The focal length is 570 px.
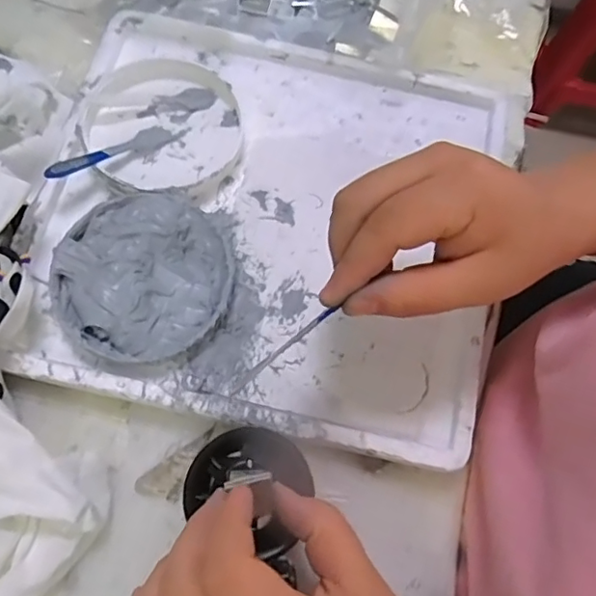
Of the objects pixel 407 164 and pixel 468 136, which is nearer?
pixel 407 164

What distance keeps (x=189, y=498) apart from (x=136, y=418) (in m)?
0.08

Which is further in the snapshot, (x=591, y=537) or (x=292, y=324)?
(x=292, y=324)

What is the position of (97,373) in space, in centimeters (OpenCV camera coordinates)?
(-10.8, 4.1, 30.8)

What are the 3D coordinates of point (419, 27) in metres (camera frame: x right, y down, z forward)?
(0.091, -0.203, 0.430)

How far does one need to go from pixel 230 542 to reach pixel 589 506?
0.436 feet

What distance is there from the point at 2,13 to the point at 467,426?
16.79 inches

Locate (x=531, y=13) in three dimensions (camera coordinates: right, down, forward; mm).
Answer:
(181, -220, 442)

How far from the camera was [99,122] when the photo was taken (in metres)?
0.37

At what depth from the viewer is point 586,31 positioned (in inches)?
42.77

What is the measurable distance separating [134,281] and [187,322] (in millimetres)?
38

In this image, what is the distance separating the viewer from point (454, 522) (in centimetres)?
32.1

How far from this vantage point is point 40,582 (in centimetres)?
27.2

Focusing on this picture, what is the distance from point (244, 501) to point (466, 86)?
307mm

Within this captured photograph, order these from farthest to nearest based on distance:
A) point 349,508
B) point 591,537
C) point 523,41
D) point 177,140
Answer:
point 523,41, point 177,140, point 349,508, point 591,537

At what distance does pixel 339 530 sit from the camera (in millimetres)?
237

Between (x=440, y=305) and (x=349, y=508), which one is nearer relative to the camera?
(x=440, y=305)

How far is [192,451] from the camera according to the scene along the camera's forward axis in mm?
314

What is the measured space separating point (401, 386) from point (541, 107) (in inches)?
45.70

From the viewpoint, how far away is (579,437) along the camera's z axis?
0.761 feet

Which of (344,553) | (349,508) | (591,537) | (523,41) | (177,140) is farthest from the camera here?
(523,41)

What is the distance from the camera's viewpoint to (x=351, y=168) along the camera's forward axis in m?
0.37

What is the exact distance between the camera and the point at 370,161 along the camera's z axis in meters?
0.38
